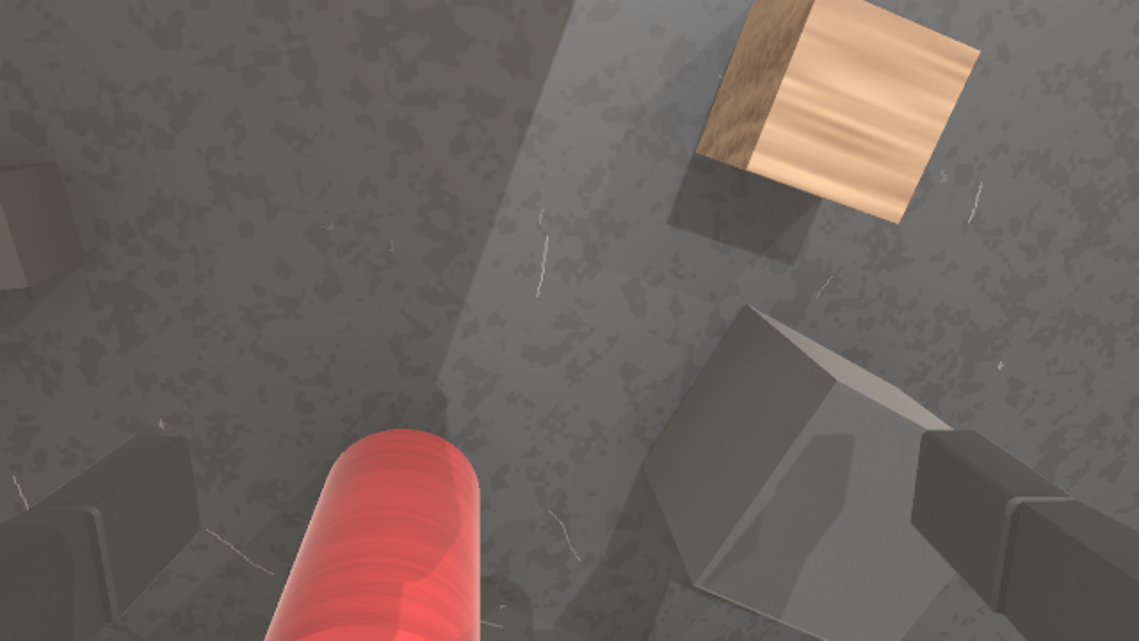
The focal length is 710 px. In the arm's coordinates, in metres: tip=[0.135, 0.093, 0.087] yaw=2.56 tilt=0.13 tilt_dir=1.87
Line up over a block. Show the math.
Block: pixel (837, 100)
Where the gripper would land: (529, 329)
Error right in the image ≈ 0.055 m
Error up in the image ≈ 0.054 m
Image right, in the arm's axes = (cos(yaw), sin(yaw)) = (cos(2.56), sin(2.56)) = (-0.836, 0.549)
Image up, in the arm's axes = (-sin(yaw), cos(yaw)) = (-0.549, -0.836)
Move = error right · image right + error up · image up = 0.055 · (-0.836, 0.549) + 0.054 · (-0.549, -0.836) = (-0.076, -0.015) m
New position = tip + move = (0.135, 0.093) + (-0.076, -0.015) = (0.059, 0.078) m
Length of the move = √((-0.076)² + (-0.015)²) = 0.077 m
Lined up to begin with (within 0.02 m)? 0.077 ≥ 0.02, so no
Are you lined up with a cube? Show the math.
Cube: pixel (799, 486)
Where the gripper would land: (529, 329)
Error right in the image ≈ 0.049 m
Error up in the image ≈ -0.017 m
Image right, in the arm's axes = (cos(yaw), sin(yaw)) = (cos(2.56), sin(2.56)) = (-0.836, 0.549)
Image up, in the arm's axes = (-sin(yaw), cos(yaw)) = (-0.549, -0.836)
Move = error right · image right + error up · image up = 0.049 · (-0.836, 0.549) + (-0.017) · (-0.549, -0.836) = (-0.032, 0.041) m
New position = tip + move = (0.135, 0.093) + (-0.032, 0.041) = (0.103, 0.134) m
Length of the move = √((-0.032)² + 0.041²) = 0.052 m
Lined up (within 0.02 m)? 0.052 ≥ 0.02, so no
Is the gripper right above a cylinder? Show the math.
Cylinder: pixel (388, 547)
Where the gripper would land: (529, 329)
Error right in the image ≈ -0.030 m
Error up in the image ≈ -0.026 m
Image right, in the arm's axes = (cos(yaw), sin(yaw)) = (cos(2.56), sin(2.56)) = (-0.836, 0.549)
Image up, in the arm's axes = (-sin(yaw), cos(yaw)) = (-0.549, -0.836)
Move = error right · image right + error up · image up = -0.030 · (-0.836, 0.549) + (-0.026) · (-0.549, -0.836) = (0.039, 0.005) m
New position = tip + move = (0.135, 0.093) + (0.039, 0.005) = (0.174, 0.098) m
Length of the move = √(0.039² + 0.005²) = 0.039 m
Lined up (within 0.02 m)? 0.039 ≥ 0.02, so no
